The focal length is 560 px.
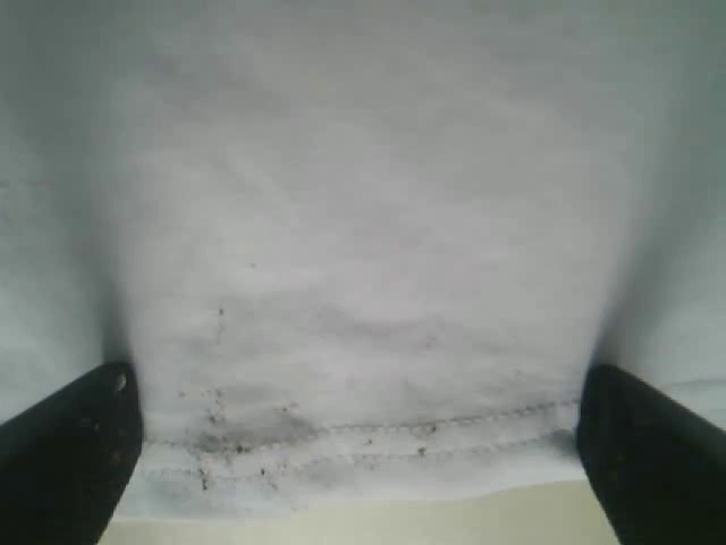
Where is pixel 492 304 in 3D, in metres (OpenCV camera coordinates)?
(0.026, 0.010, 0.110)

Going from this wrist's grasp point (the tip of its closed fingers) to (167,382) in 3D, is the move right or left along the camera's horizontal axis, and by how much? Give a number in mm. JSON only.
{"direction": "left", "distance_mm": 40}

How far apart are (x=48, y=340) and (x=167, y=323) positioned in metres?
0.022

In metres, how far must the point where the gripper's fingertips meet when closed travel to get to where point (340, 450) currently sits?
0.012

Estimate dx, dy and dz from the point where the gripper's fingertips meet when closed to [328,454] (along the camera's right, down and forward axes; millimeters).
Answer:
(-7, 12, 3)

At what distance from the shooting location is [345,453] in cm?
12.3

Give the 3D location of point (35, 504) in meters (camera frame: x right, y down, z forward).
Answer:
(-0.048, 0.037, 0.084)

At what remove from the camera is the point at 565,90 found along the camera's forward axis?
9.2cm

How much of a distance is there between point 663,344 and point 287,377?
75 mm

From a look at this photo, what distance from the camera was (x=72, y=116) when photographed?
91 millimetres

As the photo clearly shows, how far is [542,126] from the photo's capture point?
95 mm

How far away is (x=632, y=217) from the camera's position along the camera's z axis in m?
0.101

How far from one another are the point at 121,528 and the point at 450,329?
9.1 cm

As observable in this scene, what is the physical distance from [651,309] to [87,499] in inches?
4.29

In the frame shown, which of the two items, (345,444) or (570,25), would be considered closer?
(570,25)

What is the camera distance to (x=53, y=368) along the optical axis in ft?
0.363

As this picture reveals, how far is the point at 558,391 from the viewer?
11.8 centimetres

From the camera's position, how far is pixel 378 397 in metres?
0.119

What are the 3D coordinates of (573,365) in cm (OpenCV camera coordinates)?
(4.3, 2.3, 11.5)

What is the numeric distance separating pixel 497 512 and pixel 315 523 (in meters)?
0.042

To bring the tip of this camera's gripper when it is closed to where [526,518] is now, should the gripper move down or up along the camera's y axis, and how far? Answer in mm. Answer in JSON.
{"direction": "down", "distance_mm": 29}

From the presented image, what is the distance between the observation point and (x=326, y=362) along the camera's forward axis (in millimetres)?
115

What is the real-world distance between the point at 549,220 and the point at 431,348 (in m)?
0.034
